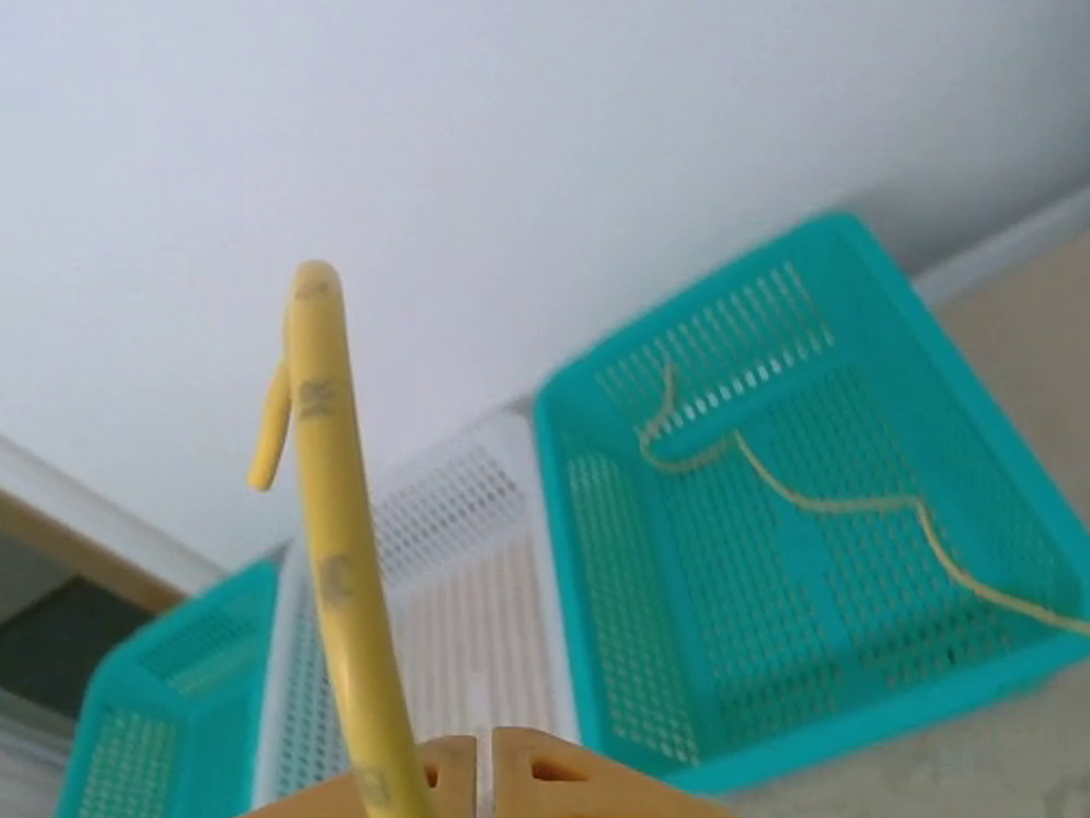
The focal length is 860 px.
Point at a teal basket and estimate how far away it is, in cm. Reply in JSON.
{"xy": [751, 636], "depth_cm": 55.7}
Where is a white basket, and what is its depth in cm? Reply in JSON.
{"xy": [460, 516], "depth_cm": 74.5}
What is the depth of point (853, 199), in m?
0.650
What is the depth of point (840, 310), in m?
0.614
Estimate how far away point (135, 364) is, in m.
0.736
